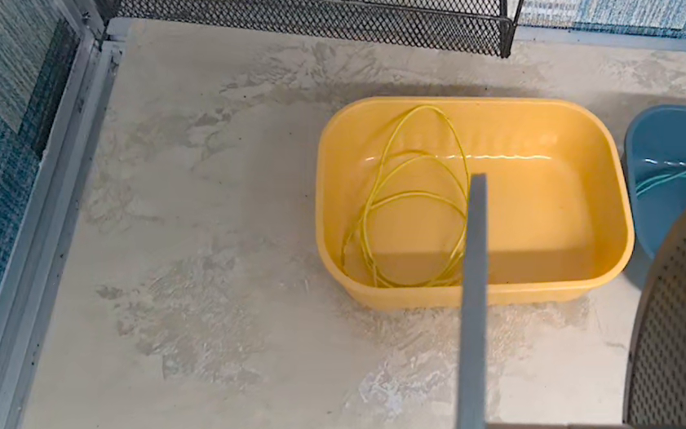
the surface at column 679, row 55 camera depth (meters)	0.550
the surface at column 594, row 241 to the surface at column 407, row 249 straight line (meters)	0.164
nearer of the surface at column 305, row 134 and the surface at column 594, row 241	surface at column 594, row 241
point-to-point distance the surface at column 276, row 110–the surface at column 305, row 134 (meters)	0.038
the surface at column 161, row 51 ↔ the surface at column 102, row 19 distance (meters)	0.079
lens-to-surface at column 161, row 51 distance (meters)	0.592
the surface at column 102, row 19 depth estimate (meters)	0.628
